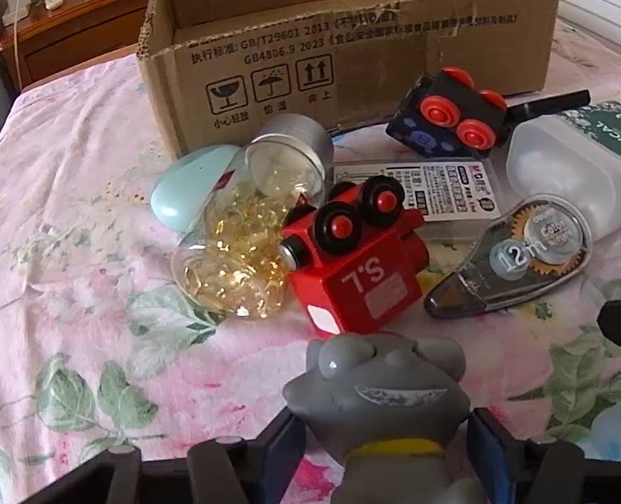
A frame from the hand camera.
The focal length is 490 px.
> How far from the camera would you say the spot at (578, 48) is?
14.4 inches
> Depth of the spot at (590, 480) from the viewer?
3.1 inches
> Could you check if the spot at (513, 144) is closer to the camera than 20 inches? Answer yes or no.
yes
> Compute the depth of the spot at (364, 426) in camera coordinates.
4.8 inches
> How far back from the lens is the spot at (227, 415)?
6.8 inches
